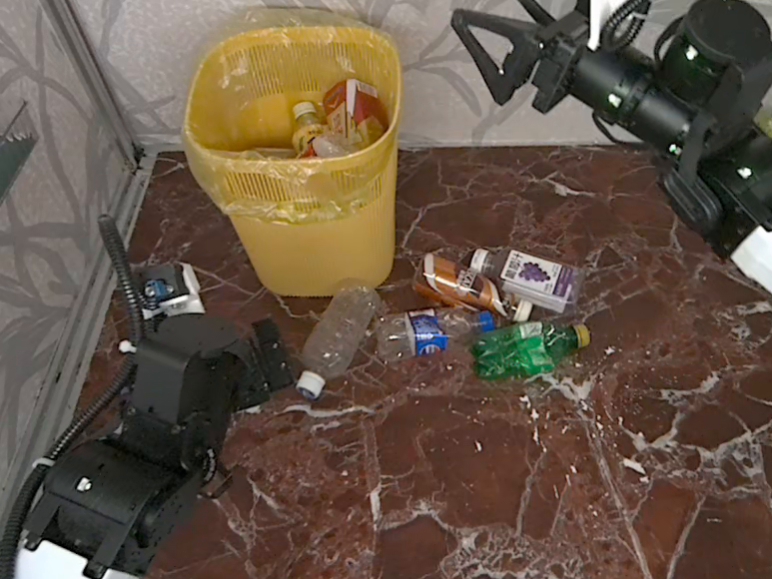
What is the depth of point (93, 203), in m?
1.174
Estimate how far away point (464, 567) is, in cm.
82.2
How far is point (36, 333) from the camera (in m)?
1.011
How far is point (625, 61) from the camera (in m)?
0.554
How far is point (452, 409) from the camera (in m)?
0.944
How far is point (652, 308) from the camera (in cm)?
103.7
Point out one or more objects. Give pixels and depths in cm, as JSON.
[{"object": "green plastic bottle", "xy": [522, 350], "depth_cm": 96.4}, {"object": "brown coffee drink bottle", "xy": [445, 283], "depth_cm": 99.9}, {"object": "grape juice bottle", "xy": [552, 287], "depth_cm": 101.4}, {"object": "clear crushed bottle white cap", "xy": [341, 335], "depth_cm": 95.1}, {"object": "clear yellow bin liner", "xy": [298, 108], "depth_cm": 101.4}]
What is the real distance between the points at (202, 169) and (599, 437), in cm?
57.6
